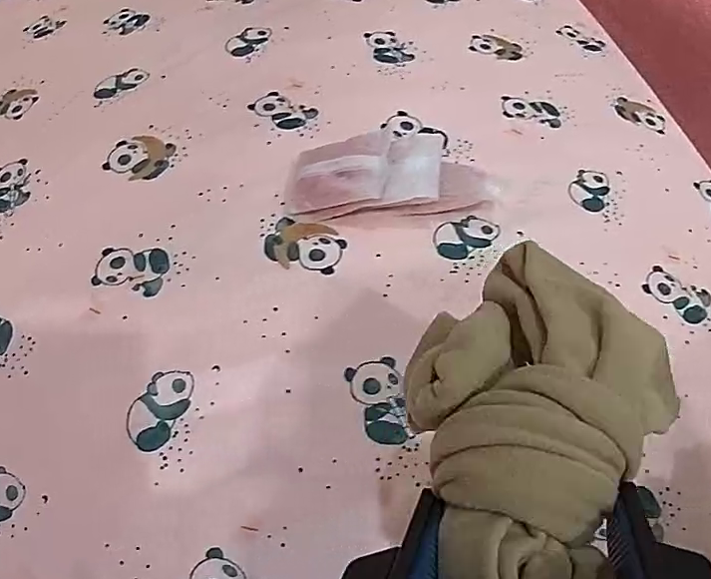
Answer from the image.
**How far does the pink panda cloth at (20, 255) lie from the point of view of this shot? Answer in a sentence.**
The pink panda cloth at (20, 255) sits about 248 mm away.

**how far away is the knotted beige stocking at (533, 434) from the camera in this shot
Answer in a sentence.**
The depth is 105 mm.

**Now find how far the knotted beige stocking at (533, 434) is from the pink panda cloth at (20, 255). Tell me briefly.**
Roughly 238 mm.

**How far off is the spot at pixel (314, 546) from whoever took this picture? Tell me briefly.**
About 186 mm.

